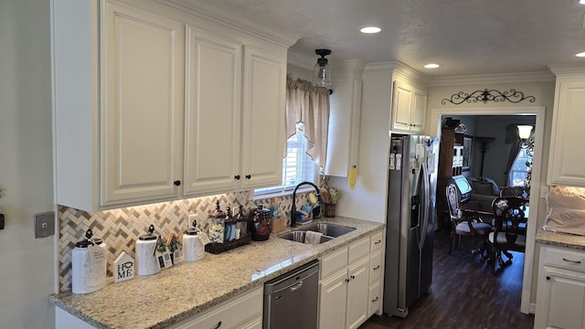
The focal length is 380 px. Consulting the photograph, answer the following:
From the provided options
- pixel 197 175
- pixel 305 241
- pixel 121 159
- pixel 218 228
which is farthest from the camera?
pixel 305 241

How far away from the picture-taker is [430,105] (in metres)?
4.38

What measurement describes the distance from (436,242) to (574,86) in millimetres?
3669

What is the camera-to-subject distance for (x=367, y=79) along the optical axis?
11.9 ft

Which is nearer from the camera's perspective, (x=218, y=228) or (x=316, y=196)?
(x=218, y=228)

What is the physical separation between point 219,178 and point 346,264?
1.35 m

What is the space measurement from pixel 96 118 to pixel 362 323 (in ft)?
9.13

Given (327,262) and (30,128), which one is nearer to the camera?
(30,128)

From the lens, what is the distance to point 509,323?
3.63 metres

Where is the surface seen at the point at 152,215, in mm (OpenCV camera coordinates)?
(-817, 296, 2232)

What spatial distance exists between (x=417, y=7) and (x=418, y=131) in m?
2.29

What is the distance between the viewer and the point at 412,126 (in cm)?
401

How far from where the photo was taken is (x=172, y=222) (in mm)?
2348

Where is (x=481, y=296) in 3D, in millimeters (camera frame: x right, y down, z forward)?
(2090, 1462, 4242)

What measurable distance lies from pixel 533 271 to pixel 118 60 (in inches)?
162

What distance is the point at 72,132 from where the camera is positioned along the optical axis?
1.71 m

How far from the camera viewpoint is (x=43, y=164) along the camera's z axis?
1.78m

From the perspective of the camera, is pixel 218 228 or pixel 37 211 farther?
pixel 218 228

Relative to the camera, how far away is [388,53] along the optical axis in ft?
10.3

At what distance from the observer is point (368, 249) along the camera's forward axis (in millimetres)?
3373

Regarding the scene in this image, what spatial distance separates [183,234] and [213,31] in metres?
1.22

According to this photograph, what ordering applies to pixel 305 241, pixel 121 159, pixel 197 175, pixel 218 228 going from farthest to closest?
pixel 305 241, pixel 218 228, pixel 197 175, pixel 121 159

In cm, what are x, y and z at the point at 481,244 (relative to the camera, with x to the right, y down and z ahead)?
(299, 127, 607)
